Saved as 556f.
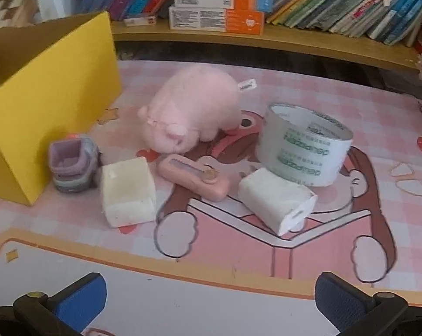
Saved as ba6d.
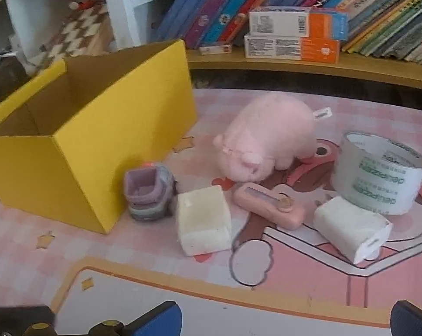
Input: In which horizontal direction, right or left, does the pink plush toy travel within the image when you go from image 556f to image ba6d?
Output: Right
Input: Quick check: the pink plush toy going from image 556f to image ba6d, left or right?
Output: Right
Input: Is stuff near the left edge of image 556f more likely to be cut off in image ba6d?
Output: No
